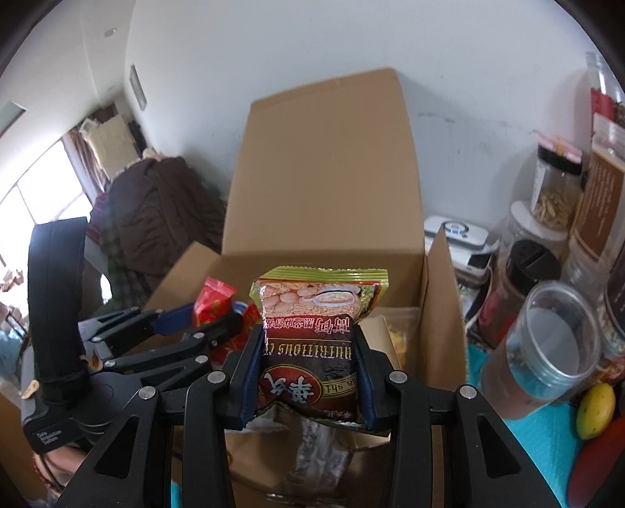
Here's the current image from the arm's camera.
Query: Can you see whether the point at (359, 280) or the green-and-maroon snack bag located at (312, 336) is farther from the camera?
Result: the point at (359, 280)
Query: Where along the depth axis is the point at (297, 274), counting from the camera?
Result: 5.4 inches
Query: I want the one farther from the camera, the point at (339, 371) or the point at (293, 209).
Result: the point at (293, 209)
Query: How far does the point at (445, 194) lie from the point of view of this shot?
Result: 11.6 inches
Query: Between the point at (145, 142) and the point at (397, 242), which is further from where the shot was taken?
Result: the point at (145, 142)
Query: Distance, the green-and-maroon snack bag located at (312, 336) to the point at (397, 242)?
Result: 5.8 inches
